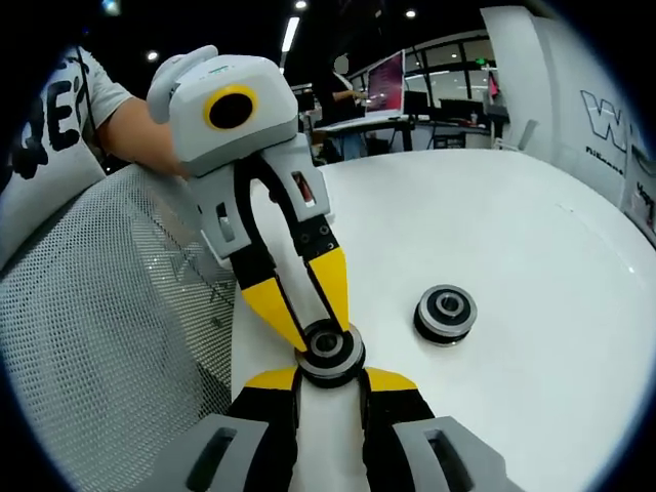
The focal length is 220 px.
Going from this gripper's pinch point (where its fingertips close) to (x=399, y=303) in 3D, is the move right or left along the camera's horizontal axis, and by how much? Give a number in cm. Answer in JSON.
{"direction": "right", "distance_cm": 4.8}

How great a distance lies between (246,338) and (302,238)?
0.097 meters

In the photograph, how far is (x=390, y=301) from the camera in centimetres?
16.0

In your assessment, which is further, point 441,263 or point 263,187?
point 263,187

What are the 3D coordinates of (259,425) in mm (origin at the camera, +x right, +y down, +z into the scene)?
(-24, 56, 55)

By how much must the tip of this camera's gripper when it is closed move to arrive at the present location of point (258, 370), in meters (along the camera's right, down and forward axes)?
(-0.054, 0.015, 0.006)

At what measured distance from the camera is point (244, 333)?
158 millimetres

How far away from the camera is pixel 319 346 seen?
121 mm

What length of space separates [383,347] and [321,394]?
0.164 feet

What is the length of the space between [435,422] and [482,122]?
2.477 metres

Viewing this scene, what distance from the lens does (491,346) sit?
0.359 ft

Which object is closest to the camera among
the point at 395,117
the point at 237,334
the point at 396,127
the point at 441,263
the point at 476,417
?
the point at 476,417

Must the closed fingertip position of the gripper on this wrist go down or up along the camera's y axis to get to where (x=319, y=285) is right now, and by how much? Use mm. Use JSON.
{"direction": "up", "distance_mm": 48}

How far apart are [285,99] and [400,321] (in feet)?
0.519

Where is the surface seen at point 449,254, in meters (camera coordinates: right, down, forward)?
(0.116, -0.005, 0.189)

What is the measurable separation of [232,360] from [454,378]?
0.155m

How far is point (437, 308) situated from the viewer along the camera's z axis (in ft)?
0.406

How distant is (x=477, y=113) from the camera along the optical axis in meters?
1.440

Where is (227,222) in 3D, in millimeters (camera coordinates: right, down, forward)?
(-62, -22, 118)

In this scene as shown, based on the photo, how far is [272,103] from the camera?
0.089 m

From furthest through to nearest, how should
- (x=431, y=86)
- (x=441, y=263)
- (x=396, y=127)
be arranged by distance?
(x=431, y=86), (x=396, y=127), (x=441, y=263)

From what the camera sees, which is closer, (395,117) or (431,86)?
(395,117)

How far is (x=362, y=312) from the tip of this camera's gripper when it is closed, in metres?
0.044

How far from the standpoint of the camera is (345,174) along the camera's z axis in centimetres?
43.2

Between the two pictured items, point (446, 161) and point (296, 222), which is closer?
point (296, 222)

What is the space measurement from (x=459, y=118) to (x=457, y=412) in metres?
2.583

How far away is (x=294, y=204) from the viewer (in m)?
0.120
